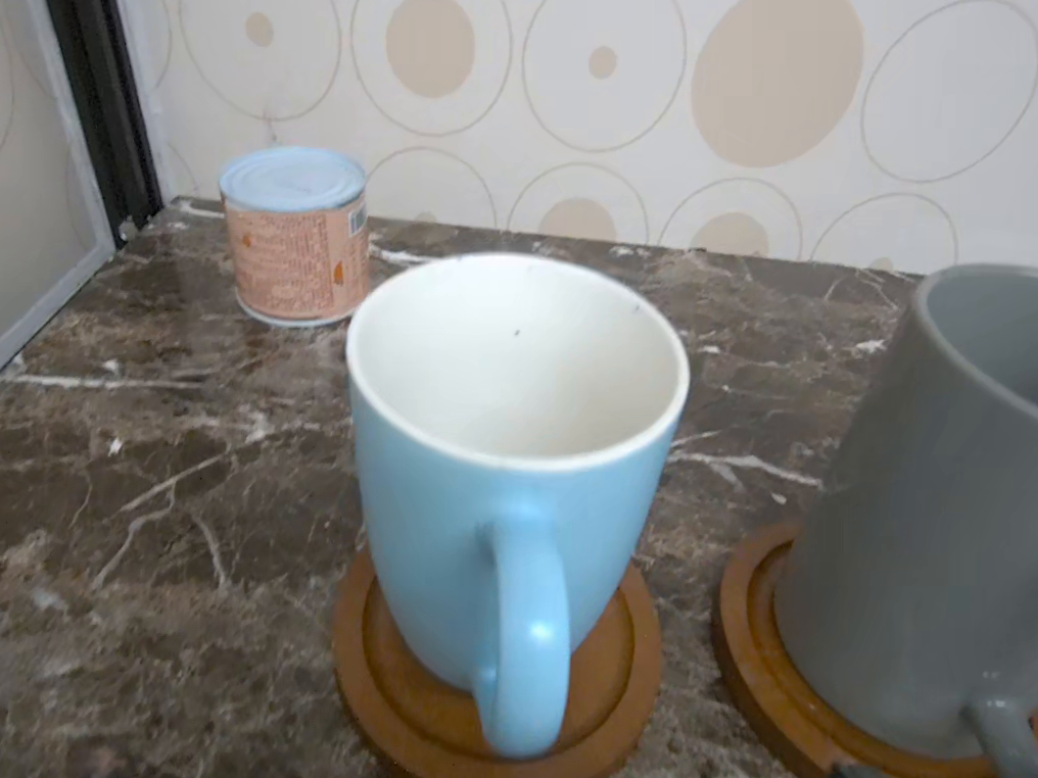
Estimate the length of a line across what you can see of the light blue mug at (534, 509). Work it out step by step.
Actual size ≈ 7.0 cm
Opposite edges: (356, 451), (636, 542)
Apparent size = √((636 − 356)² + (542 − 451)²) = 294 px
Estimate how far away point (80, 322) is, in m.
0.357
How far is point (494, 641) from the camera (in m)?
0.131
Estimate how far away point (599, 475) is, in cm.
14.1
